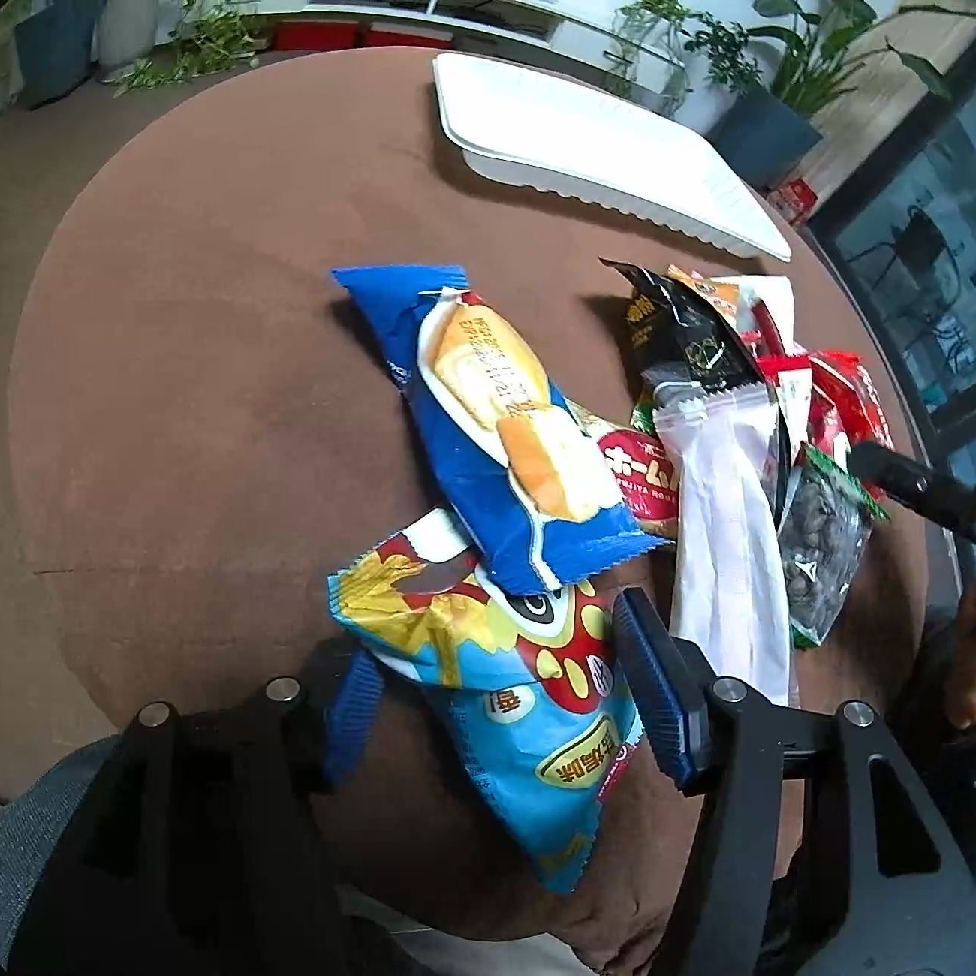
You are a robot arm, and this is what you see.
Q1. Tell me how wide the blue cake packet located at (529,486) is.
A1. 41 mm.

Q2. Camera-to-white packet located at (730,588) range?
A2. 133 mm.

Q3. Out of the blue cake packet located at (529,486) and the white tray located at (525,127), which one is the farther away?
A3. The white tray.

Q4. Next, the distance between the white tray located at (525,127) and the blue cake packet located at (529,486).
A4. 354 mm.

